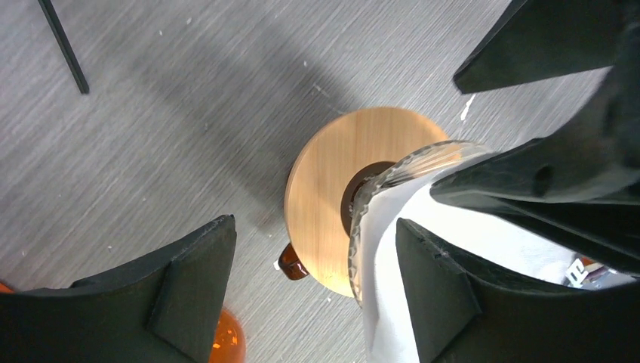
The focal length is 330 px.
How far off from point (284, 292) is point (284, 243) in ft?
0.15

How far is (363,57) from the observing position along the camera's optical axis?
0.28m

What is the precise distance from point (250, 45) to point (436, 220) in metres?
0.19

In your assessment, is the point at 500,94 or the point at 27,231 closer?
the point at 27,231

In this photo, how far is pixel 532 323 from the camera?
55mm

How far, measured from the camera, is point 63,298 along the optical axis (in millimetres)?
50

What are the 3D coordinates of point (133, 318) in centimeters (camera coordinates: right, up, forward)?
(-3.9, -2.8, 6.8)

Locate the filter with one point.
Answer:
[393, 265]

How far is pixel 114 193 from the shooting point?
0.792 feet

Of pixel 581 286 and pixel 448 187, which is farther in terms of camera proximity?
pixel 581 286

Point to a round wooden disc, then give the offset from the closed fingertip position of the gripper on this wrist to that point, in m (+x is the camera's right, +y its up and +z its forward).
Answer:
[332,189], offset (0.010, 0.014, 0.038)

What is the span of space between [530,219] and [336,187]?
9.6 cm

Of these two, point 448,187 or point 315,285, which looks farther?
point 315,285

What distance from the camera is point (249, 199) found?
0.27 m

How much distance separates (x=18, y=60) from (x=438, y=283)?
28.3 cm

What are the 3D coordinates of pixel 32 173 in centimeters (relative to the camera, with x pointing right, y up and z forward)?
(-20.0, 0.7, 22.5)

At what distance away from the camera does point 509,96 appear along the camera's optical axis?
0.33 m

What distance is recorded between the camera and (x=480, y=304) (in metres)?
0.07

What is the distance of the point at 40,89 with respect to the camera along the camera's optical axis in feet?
0.71
